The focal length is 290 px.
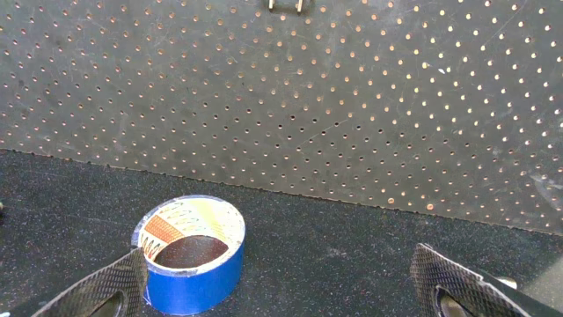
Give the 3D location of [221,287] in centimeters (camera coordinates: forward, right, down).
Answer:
(23.0, -4.7, 10.1)

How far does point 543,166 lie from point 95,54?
526mm

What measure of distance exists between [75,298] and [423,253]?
9.7 cm

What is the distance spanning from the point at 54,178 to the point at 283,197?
284 millimetres

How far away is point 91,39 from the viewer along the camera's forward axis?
0.315m

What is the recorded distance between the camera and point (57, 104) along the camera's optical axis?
0.353 metres

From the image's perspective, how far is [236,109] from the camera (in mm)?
334

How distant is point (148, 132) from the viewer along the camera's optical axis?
0.358 meters

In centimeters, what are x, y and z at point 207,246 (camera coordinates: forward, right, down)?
(28.8, -7.3, 8.6)

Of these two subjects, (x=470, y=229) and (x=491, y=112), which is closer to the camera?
(x=491, y=112)

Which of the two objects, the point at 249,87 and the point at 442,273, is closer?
the point at 442,273

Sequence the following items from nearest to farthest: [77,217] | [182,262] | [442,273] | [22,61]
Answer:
[442,273]
[182,262]
[77,217]
[22,61]

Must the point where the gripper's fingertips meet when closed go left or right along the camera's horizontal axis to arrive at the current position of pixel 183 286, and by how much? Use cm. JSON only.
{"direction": "left", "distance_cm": 7.1}

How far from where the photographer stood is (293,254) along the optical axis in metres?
0.293

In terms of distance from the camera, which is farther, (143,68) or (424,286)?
(143,68)

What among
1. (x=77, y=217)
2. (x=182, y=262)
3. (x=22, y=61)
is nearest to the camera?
(x=182, y=262)

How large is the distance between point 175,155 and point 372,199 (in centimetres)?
25.9

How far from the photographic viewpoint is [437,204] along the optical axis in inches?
14.32

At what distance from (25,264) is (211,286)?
0.563 feet

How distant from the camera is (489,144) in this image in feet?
1.062

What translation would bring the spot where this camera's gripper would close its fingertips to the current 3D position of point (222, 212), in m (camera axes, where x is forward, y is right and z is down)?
(0.174, -0.055, 0.018)

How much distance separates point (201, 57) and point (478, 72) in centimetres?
28.9

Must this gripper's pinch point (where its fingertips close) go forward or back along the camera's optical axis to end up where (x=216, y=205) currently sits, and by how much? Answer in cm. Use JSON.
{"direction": "forward", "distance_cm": 17.3}

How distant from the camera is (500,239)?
0.350 metres

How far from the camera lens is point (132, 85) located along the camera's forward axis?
1.095 ft

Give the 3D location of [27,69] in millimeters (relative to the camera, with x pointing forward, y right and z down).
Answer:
(336, -297, -108)

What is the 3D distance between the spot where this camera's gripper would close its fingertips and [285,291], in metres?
0.179
